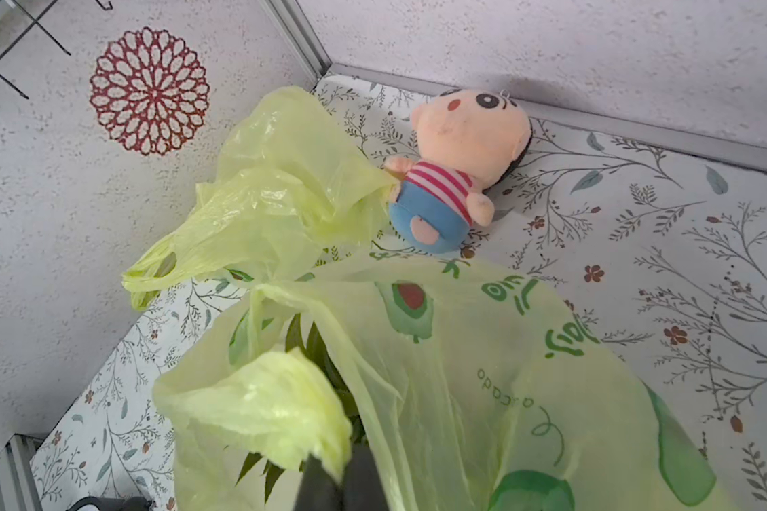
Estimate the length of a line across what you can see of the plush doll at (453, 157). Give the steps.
Real size ≈ 15.8 cm
Endpoints: (412, 243), (486, 92)
Size in pixels = √((486 - 412)² + (243 - 92)²) = 168 px
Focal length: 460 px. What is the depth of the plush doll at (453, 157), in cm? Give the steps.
Distance from the camera = focal length × real size / size in pixels = 460 × 15.8 / 168 = 43.3 cm
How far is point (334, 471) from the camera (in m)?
0.085
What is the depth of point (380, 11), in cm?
62.1
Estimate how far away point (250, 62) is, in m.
0.754
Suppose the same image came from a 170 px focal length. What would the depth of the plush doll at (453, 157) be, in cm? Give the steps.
Distance from the camera = focal length × real size / size in pixels = 170 × 15.8 / 168 = 16.0 cm
